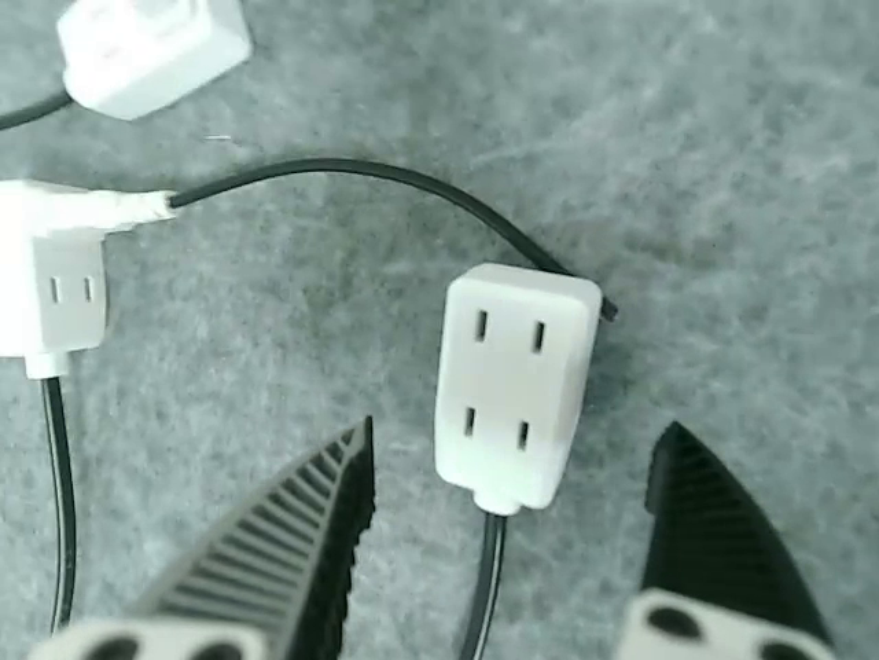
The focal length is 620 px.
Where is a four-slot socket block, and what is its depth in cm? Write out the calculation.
Pixel: (515, 392)
Edge pixels: (485, 511), (529, 270)
Size in the image = sqrt((529 - 485)^2 + (511 - 270)^2) = 245 px
True size: about 5.4 cm
Depth = focal length * true size / size in the image = 620 * 5.4 / 245 = 13.7 cm
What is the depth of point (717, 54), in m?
0.129
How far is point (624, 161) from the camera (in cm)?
13.7
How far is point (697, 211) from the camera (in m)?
0.133
